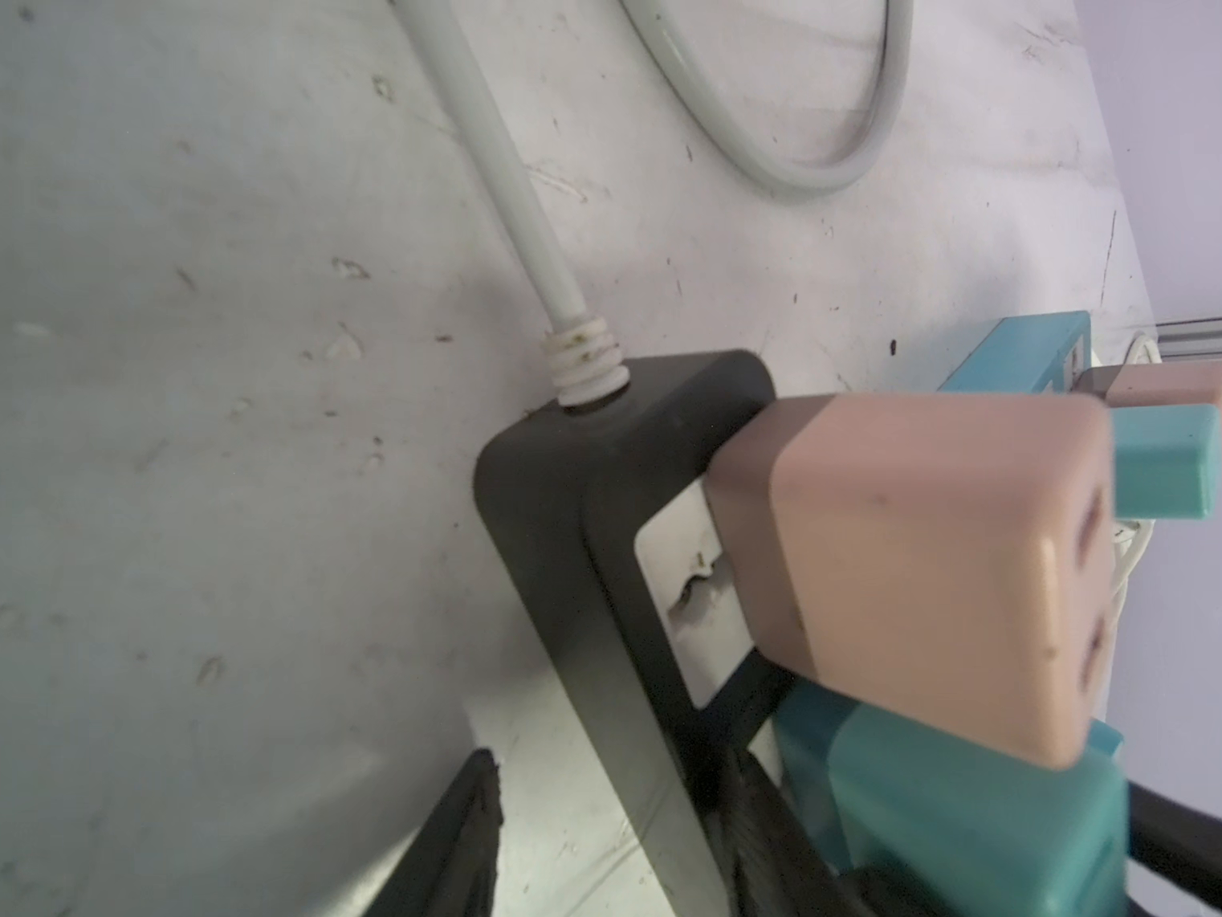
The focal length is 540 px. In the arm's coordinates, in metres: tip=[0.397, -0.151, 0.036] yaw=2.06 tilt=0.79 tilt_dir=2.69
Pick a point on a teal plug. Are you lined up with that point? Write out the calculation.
Teal plug: at (967, 826)
Where the gripper would land if lowered straight down: (547, 740)
Error right in the picture ≈ 0.027 m
Error up in the picture ≈ 0.005 m (as if seen from straight overhead; perspective puts the point's pixel below the landing spot)
Picture right, in the arm's axes = (cos(yaw), sin(yaw)) = (cos(2.06), sin(2.06)) = (-0.470, 0.883)
Picture up, in the arm's axes = (-sin(yaw), cos(yaw)) = (-0.883, -0.470)
Move = error right × picture right + error up × picture up = 0.027 × (-0.470, 0.883) + 0.005 × (-0.883, -0.470) = (-0.017, 0.021) m
Target = tip + move = (0.397, -0.151) + (-0.017, 0.021) = (0.380, -0.130) m
Distance to move = √((-0.017)² + 0.021²) = 0.027 m
Lined up (within 0.02 m)? 0.027 ≥ 0.02, so no
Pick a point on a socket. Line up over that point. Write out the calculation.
Socket: at (568, 501)
Where the gripper would land if lowered straight down: (547, 740)
Error right in the picture ≈ -0.015 m (as if seen from straight overhead; perspective puts the point's pixel right of the landing spot)
Error up in the picture ≈ 0.048 m
Picture right, in the arm's axes = (cos(yaw), sin(yaw)) = (cos(2.06), sin(2.06)) = (-0.470, 0.883)
Picture up, in the arm's axes = (-sin(yaw), cos(yaw)) = (-0.883, -0.470)
Move = error right × picture right + error up × picture up = -0.015 × (-0.470, 0.883) + 0.048 × (-0.883, -0.470) = (-0.035, -0.036) m
Target = tip + move = (0.397, -0.151) + (-0.035, -0.036) = (0.362, -0.187) m
Distance to move = √((-0.035)² + (-0.036)²) = 0.050 m
Lined up to begin with (within 0.02 m)? 0.050 ≥ 0.02, so no
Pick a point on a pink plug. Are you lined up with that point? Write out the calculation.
Pink plug: at (934, 567)
Where the gripper would land if lowered straight down: (547, 740)
Error right in the picture ≈ 0.011 m
Error up in the picture ≈ 0.042 m
Picture right, in the arm's axes = (cos(yaw), sin(yaw)) = (cos(2.06), sin(2.06)) = (-0.470, 0.883)
Picture up, in the arm's axes = (-sin(yaw), cos(yaw)) = (-0.883, -0.470)
Move = error right × picture right + error up × picture up = 0.011 × (-0.470, 0.883) + 0.042 × (-0.883, -0.470) = (-0.042, -0.010) m
Target = tip + move = (0.397, -0.151) + (-0.042, -0.010) = (0.355, -0.161) m
Distance to move = √((-0.042)² + (-0.010)²) = 0.043 m
Lined up (within 0.02 m)? 0.043 ≥ 0.02, so no
